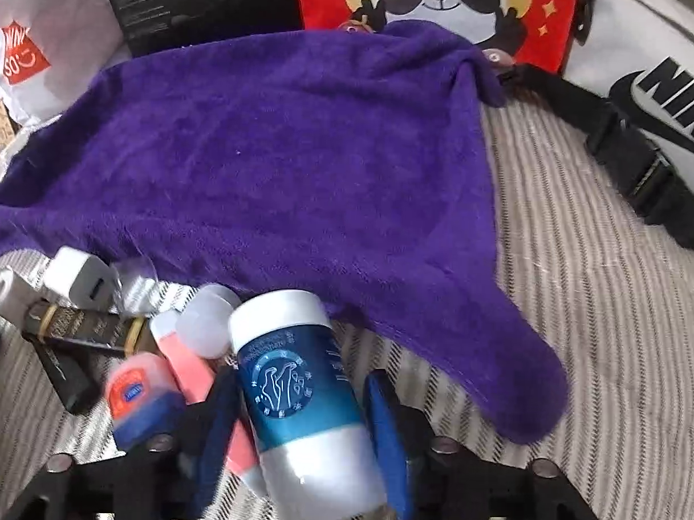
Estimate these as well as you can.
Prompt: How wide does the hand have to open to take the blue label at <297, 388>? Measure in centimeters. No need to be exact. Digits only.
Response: 3

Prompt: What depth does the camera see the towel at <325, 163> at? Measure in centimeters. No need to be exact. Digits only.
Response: 19

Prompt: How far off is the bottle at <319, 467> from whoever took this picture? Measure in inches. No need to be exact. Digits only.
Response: 3

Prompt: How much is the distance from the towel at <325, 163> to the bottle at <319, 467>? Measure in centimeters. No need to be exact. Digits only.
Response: 15

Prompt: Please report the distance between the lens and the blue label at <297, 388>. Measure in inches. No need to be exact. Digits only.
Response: 4

